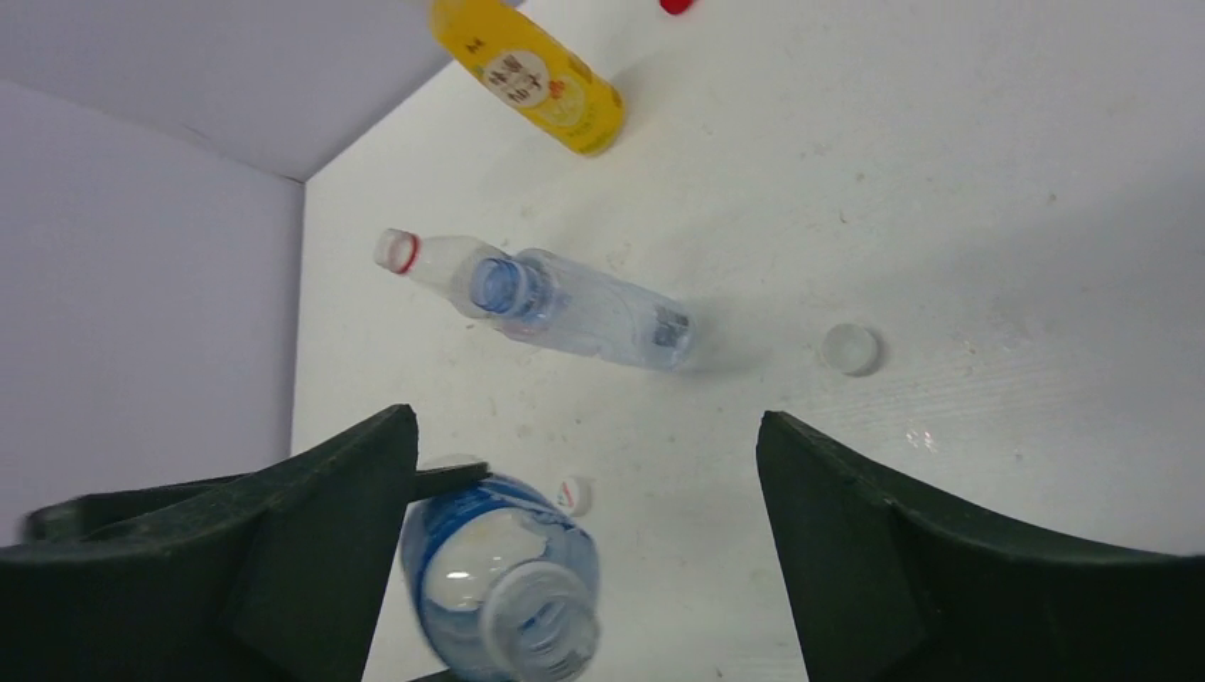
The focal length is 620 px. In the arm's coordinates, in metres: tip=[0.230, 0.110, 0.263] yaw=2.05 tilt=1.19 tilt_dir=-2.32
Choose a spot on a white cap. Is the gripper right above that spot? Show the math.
White cap: pixel (851, 344)
Where the gripper would land: (894, 441)
Gap right in the image ≈ -0.017 m
Gap up in the image ≈ 0.058 m
Image right, in the arm's axes = (cos(yaw), sin(yaw)) = (cos(2.05), sin(2.05)) = (-0.461, 0.887)
Image up, in the arm's axes = (-sin(yaw), cos(yaw)) = (-0.887, -0.461)
Move = gap right · image right + gap up · image up = -0.017 · (-0.461, 0.887) + 0.058 · (-0.887, -0.461) = (-0.044, -0.042) m
Goal = tip + move = (0.230, 0.110) + (-0.044, -0.042) = (0.186, 0.068) m
Distance to move = √((-0.044)² + (-0.042)²) = 0.061 m
Lined up (within 0.02 m)? 0.061 ≥ 0.02, so no
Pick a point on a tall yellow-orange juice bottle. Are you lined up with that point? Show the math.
Tall yellow-orange juice bottle: pixel (537, 77)
Where the gripper would land: (894, 441)
Gap right in the image ≈ -0.206 m
Gap up in the image ≈ 0.277 m
Image right, in the arm's axes = (cos(yaw), sin(yaw)) = (cos(2.05), sin(2.05)) = (-0.461, 0.887)
Image up, in the arm's axes = (-sin(yaw), cos(yaw)) = (-0.887, -0.461)
Move = gap right · image right + gap up · image up = -0.206 · (-0.461, 0.887) + 0.277 · (-0.887, -0.461) = (-0.151, -0.310) m
Goal = tip + move = (0.230, 0.110) + (-0.151, -0.310) = (0.079, -0.200) m
Distance to move = √((-0.151)² + (-0.310)²) = 0.345 m
Lined up (within 0.02 m)? 0.345 ≥ 0.02, so no
